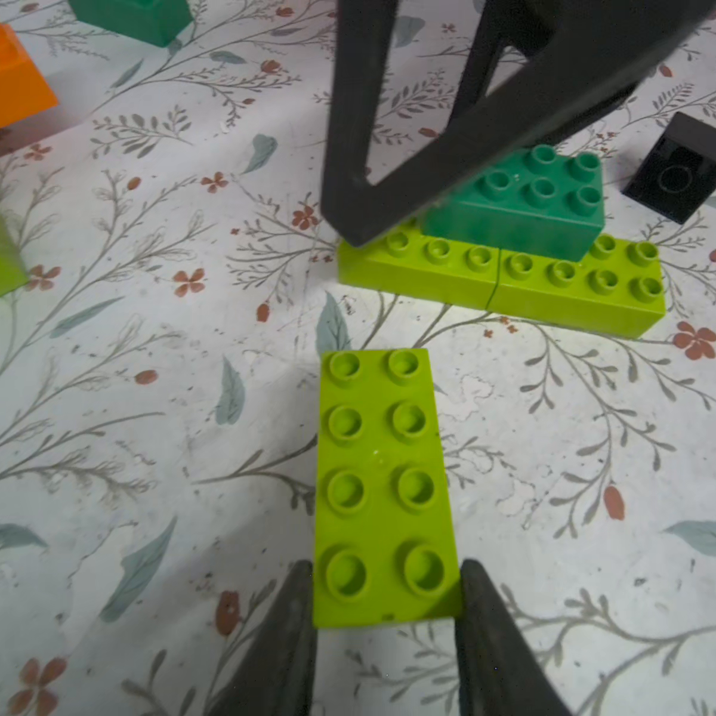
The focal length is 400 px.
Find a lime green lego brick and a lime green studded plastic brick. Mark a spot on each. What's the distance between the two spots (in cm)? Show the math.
Lime green lego brick: at (601, 294), depth ≈ 15.0 cm
Lime green studded plastic brick: at (386, 573), depth ≈ 8.6 cm
Difference across the image ≈ 10.3 cm
Depth difference = 15.0 - 8.6 = 6.4 cm
Distance = √(difference across the image² + depth difference²) = √(10.3² + 6.4²) = 12.1 cm
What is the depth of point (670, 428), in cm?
14.9
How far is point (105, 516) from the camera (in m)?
0.130
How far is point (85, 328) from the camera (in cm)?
15.8
